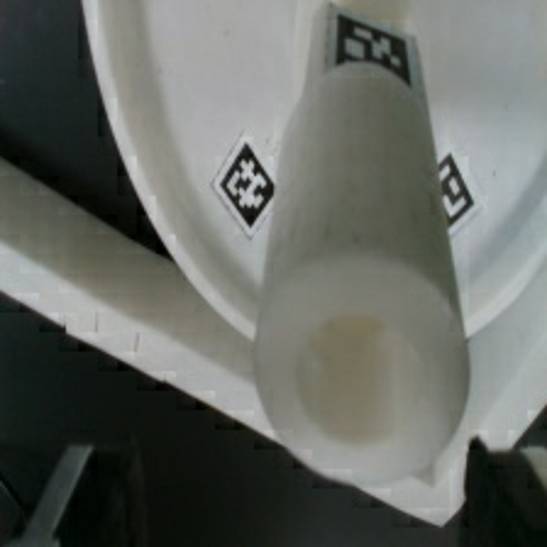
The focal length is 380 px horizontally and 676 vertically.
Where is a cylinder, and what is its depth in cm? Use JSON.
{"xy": [362, 365], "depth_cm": 9.4}
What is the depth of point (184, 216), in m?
0.19
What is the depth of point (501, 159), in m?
0.17
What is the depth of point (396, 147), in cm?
8.2
